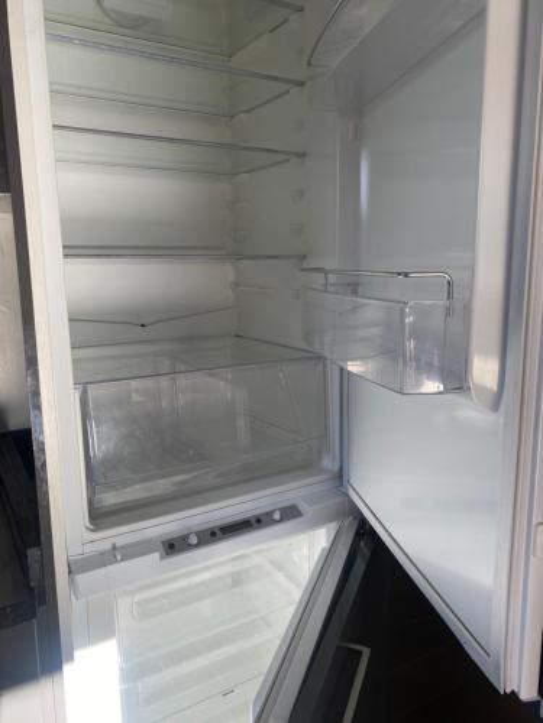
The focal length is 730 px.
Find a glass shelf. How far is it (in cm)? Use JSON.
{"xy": [155, 75], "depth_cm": 129.5}
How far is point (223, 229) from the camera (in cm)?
142.3
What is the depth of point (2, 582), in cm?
91.6
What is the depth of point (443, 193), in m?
0.81
